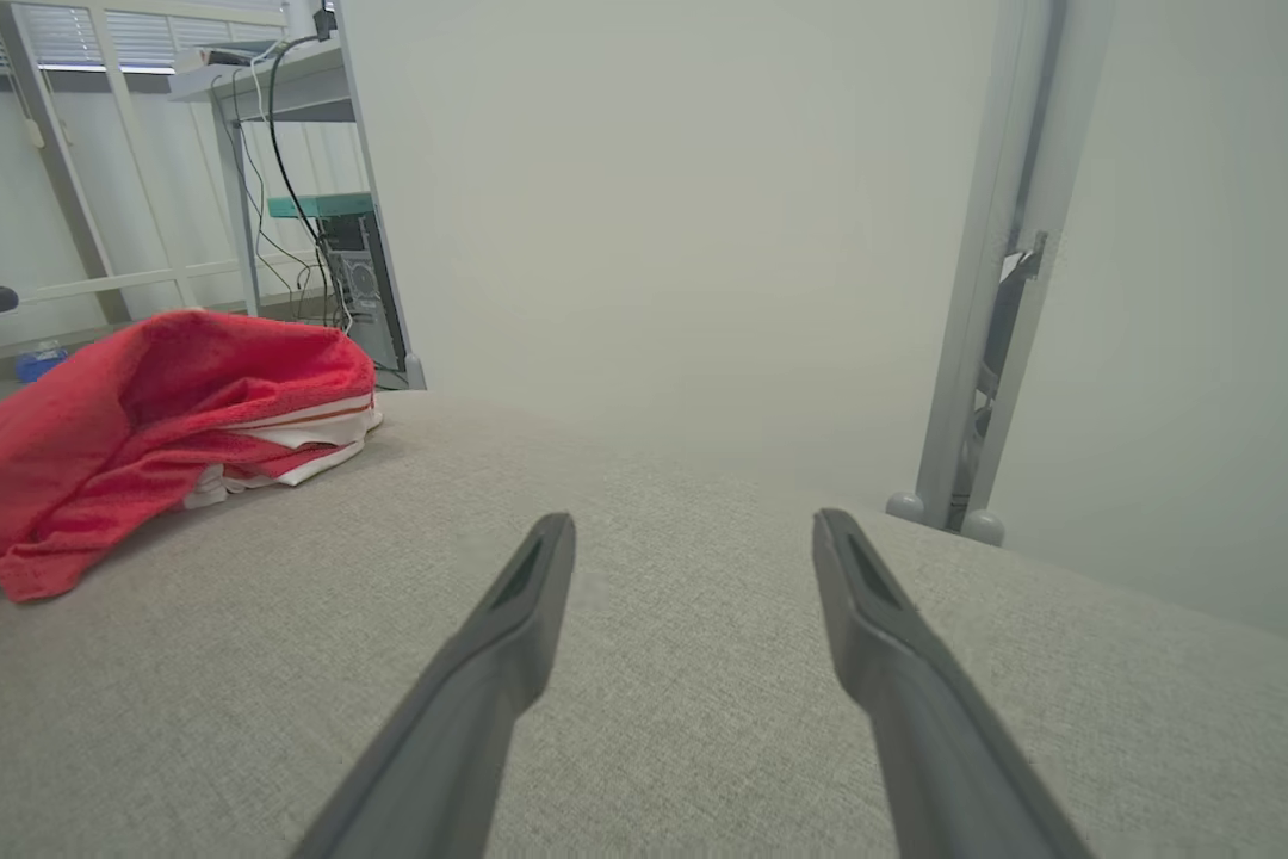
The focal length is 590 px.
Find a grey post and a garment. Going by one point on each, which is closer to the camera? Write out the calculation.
Grey post: at (967, 300), depth: about 51.4 cm
Garment: at (138, 419), depth: about 31.0 cm
Depths: 31.0 < 51.4
Closer to the camera: garment
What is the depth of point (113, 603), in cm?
26.4
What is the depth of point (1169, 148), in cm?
39.8
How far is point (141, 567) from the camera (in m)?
0.288
